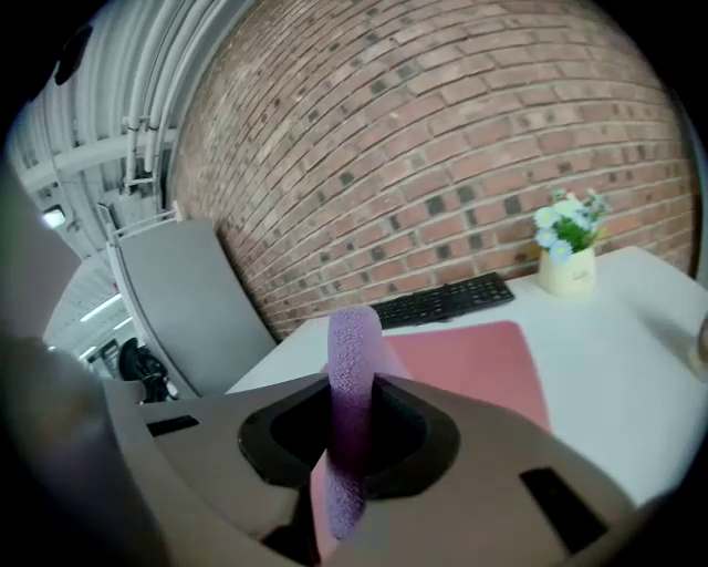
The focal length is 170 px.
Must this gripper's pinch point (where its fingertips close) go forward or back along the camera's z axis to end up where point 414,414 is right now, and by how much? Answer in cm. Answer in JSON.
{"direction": "back", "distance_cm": 4.8}

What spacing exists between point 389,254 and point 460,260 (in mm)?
194

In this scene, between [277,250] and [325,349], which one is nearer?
[325,349]

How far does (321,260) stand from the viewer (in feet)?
1.929

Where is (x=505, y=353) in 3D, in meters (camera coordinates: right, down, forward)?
(0.223, 0.095, 0.188)

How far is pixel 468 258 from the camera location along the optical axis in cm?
37.9

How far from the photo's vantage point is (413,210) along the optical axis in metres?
0.389

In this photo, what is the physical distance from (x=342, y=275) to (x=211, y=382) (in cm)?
78.4

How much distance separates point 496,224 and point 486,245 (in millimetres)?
57

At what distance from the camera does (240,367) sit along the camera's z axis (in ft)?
2.333

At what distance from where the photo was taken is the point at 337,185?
17.26 inches

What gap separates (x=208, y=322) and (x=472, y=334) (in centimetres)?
98.5

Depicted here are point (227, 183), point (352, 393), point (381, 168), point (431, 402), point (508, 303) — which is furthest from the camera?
point (227, 183)

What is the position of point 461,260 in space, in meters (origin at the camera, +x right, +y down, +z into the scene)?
(0.280, -0.076, 0.388)

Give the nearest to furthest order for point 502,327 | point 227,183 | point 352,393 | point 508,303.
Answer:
point 352,393
point 502,327
point 508,303
point 227,183

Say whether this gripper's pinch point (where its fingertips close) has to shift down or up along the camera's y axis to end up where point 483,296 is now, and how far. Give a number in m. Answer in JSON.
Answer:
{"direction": "up", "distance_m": 0.040}

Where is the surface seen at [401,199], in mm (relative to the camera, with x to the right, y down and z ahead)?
(120, -230, 389)

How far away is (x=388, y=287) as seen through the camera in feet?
1.700

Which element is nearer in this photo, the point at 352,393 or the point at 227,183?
the point at 352,393

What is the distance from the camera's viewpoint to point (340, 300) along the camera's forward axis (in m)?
0.634

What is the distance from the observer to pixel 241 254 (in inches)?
31.64

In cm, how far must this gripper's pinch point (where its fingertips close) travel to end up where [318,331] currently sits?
51.1

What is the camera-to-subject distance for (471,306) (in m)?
0.295

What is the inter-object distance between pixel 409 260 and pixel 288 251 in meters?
0.469

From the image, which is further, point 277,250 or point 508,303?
point 277,250

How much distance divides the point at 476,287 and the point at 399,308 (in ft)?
0.640

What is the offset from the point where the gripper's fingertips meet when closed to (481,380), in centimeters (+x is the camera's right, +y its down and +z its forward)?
(18.0, 7.0, 7.1)
